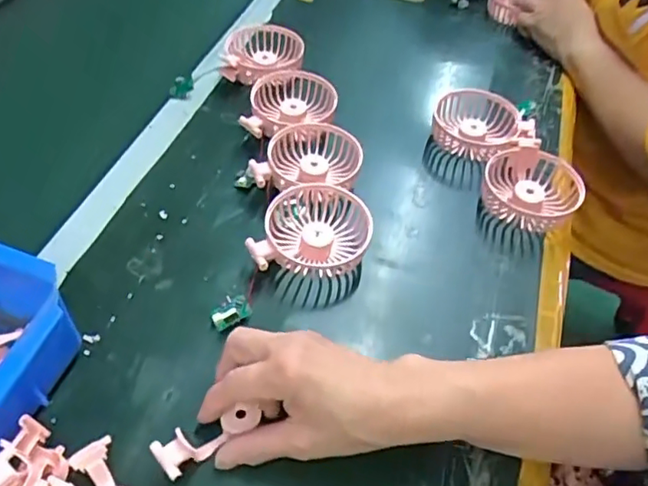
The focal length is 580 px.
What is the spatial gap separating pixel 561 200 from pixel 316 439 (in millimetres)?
344

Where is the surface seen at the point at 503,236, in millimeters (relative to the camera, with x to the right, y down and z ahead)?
(164, -6, 538)

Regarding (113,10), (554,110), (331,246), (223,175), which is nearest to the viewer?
(331,246)

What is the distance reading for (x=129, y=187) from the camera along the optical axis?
55.1cm

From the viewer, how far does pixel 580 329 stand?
1372 millimetres

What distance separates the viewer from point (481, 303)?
0.486 m

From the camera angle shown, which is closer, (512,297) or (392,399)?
(392,399)

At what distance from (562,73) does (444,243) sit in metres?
0.329

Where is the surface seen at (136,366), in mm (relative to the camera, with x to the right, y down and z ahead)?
(-140, 93, 430)

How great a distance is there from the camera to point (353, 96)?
117.0 centimetres

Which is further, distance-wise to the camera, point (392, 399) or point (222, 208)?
point (222, 208)

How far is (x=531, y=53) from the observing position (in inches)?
29.07

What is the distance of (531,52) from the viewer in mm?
737

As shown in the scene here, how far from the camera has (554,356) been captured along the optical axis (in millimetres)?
396

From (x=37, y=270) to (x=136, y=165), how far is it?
0.209 m

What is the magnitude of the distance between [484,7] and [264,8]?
303 millimetres

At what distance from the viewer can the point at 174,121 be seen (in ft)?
2.030

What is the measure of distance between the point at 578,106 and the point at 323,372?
0.510 metres

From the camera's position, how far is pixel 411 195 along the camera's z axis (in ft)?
1.840

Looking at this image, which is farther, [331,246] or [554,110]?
[554,110]

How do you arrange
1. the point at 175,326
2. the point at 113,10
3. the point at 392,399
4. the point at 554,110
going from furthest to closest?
the point at 113,10, the point at 554,110, the point at 175,326, the point at 392,399

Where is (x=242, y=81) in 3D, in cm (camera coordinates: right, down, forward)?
(-9.0, -17.9, 64.1)

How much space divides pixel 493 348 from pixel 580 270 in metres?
0.404
